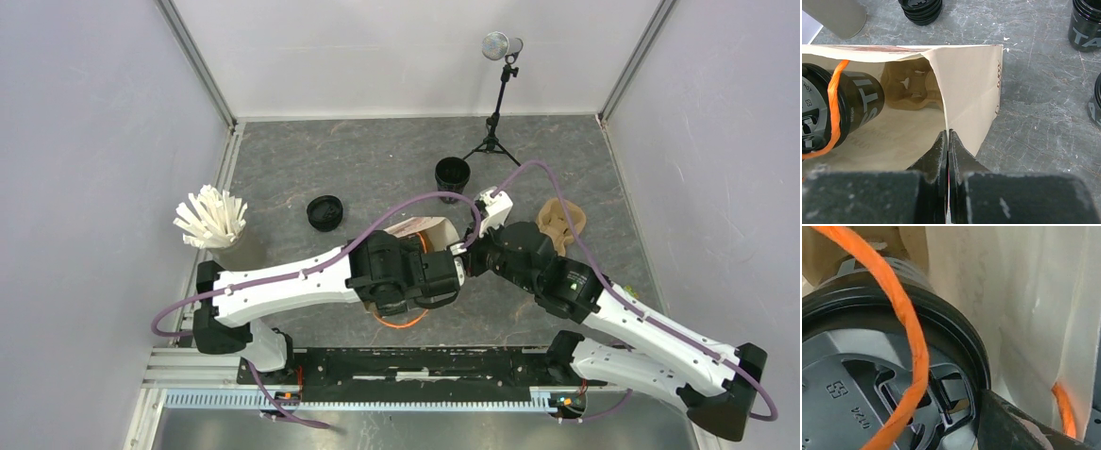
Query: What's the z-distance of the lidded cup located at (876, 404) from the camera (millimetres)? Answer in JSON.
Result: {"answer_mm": 141}
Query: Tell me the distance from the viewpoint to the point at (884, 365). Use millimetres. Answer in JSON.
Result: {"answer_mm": 132}
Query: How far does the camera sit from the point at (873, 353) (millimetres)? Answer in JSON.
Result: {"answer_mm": 129}
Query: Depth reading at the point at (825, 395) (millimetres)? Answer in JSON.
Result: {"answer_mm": 135}
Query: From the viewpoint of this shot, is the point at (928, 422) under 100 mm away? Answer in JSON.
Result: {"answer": false}
